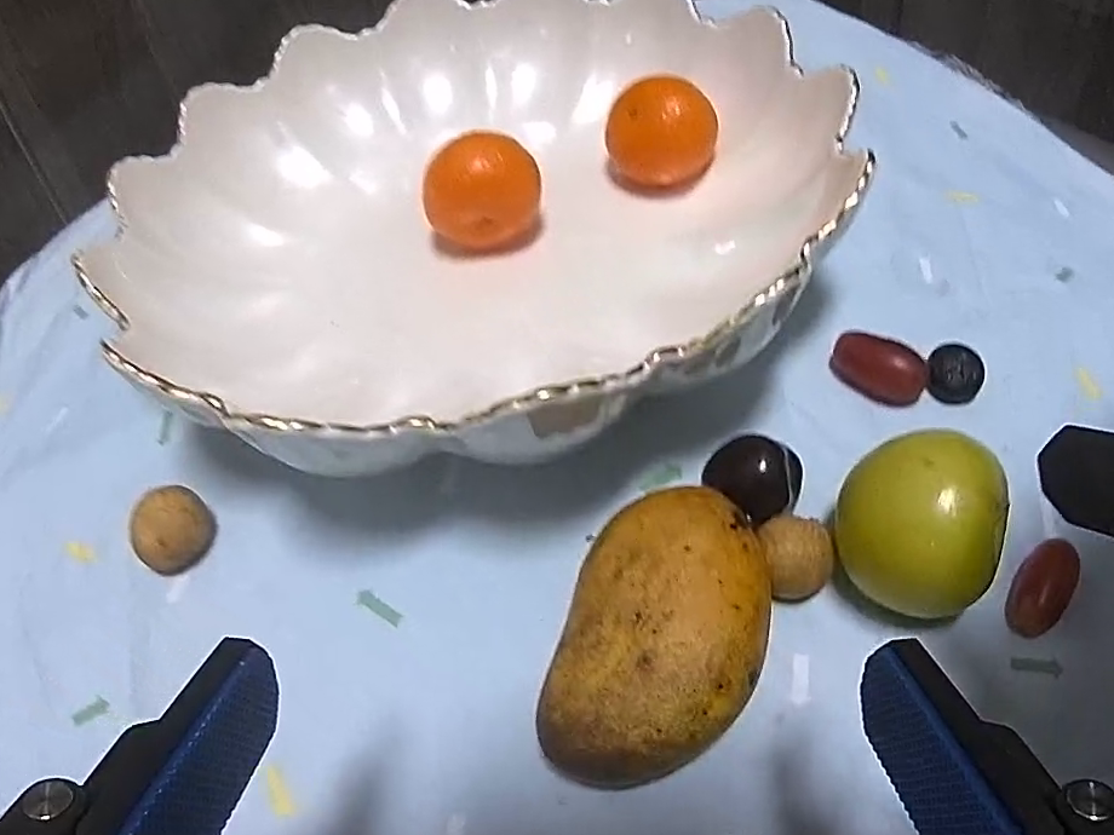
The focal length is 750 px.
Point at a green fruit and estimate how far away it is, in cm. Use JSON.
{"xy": [924, 507], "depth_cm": 15.9}
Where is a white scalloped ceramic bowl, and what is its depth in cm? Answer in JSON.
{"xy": [271, 277], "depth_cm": 28.3}
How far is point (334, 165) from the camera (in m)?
0.319
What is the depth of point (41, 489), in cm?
23.6
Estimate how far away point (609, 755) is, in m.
0.151
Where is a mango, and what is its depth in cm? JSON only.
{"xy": [661, 649], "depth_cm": 15.7}
